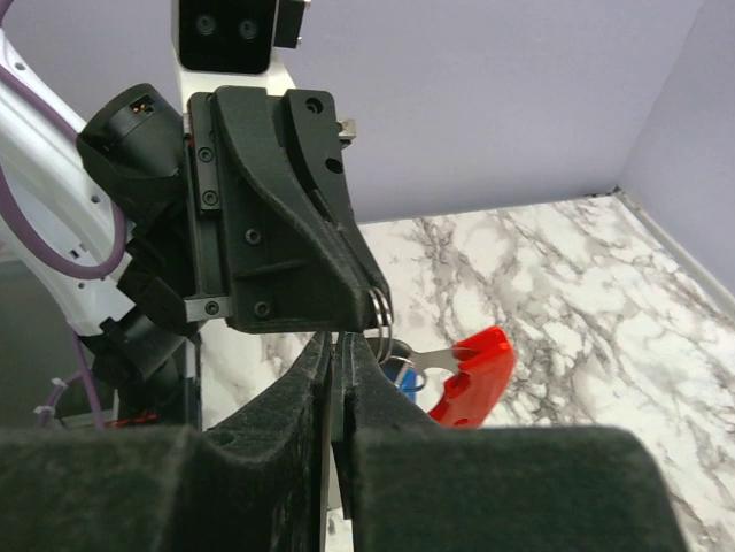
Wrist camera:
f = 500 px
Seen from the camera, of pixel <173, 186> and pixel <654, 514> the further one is pixel <173, 186>.
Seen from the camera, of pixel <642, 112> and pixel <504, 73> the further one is pixel <642, 112>.
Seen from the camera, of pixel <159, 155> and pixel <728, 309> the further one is pixel <728, 309>.
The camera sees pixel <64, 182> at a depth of 32 cm.
